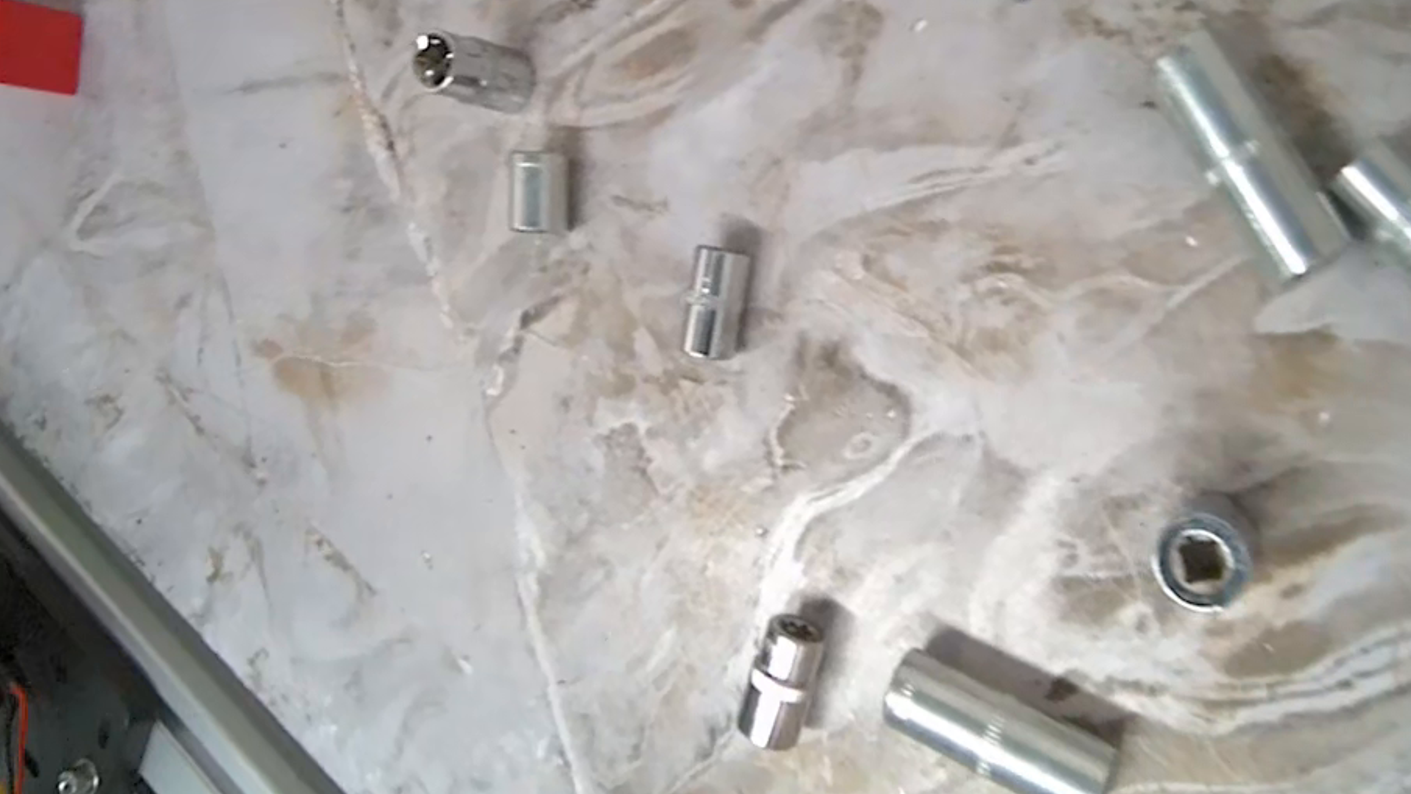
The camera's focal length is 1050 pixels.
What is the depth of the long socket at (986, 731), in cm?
20.4
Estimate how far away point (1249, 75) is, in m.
0.200
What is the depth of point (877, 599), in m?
0.245
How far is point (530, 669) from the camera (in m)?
0.293
